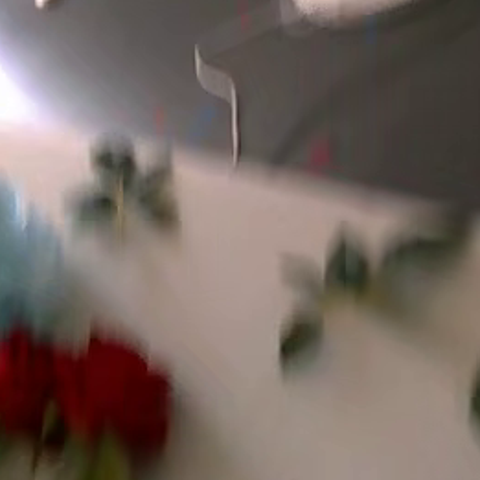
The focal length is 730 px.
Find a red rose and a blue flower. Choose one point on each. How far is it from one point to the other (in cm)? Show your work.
Red rose: at (114, 388), depth ≈ 44.8 cm
Blue flower: at (2, 262), depth ≈ 55.5 cm
Gap across the image ≈ 12.6 cm
Depth gap = 55.5 - 44.8 = 10.7 cm
Straight-line distance = sqrt(gap across the image^2 + depth gap^2) = sqrt(12.6^2 + 10.7^2) = 16.5 cm
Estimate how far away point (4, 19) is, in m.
2.78
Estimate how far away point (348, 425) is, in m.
0.44
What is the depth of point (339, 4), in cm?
195.1
